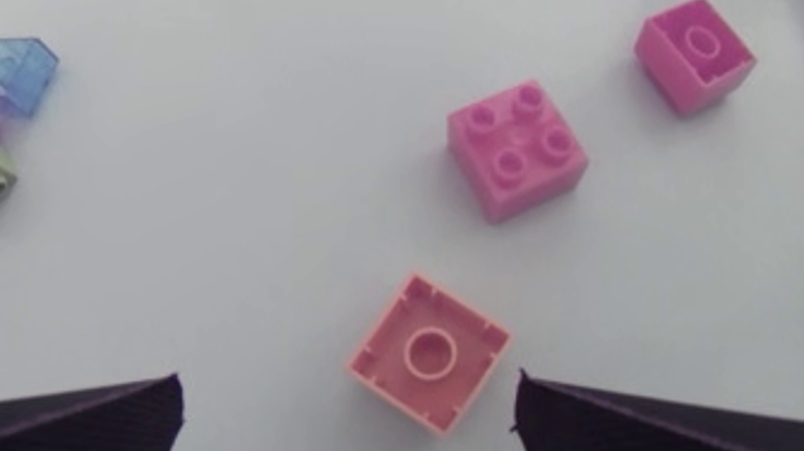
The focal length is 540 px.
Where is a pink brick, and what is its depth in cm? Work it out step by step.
Position in the image: (426, 358)
Edge pixels: (395, 403), (462, 303)
Apparent size = √((462 − 395)² + (403 − 303)²) = 120 px
Real size ≈ 3.0 cm
Distance = focal length × real size ÷ apparent size = 540 × 3.0 ÷ 120 = 13.5 cm
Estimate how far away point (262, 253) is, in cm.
17.2
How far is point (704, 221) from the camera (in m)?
0.150
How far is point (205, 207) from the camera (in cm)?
18.0
